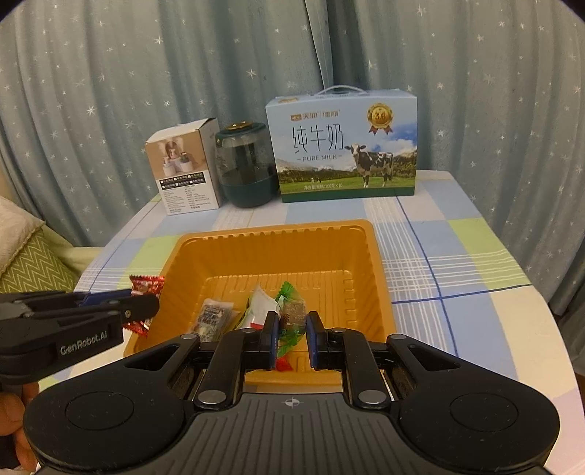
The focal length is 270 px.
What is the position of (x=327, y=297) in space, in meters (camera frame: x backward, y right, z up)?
(-0.346, 0.046, -0.057)

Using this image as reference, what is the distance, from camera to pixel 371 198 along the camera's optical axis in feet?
1.724

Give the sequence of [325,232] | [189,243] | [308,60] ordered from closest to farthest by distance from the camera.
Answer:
1. [325,232]
2. [189,243]
3. [308,60]

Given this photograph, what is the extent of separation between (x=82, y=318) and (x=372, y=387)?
13.8cm

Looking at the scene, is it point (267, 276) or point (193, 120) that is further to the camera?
point (193, 120)

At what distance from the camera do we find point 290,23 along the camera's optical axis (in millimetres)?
440

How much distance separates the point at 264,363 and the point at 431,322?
274 millimetres

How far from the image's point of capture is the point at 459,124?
575 mm

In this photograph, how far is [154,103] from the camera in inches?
25.18

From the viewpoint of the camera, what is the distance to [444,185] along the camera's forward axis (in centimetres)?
53.9

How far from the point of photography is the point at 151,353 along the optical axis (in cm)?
7.6

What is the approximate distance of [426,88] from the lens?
1.737ft

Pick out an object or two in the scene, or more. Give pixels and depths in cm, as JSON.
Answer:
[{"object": "wrapped snacks", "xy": [214, 314], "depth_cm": 32.2}]

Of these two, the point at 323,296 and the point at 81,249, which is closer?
the point at 323,296

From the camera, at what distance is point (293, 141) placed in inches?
18.77

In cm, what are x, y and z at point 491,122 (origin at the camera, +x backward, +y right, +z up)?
(-53.5, 54.5, 35.7)

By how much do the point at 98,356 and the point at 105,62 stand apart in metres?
0.835

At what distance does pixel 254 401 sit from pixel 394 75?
716mm
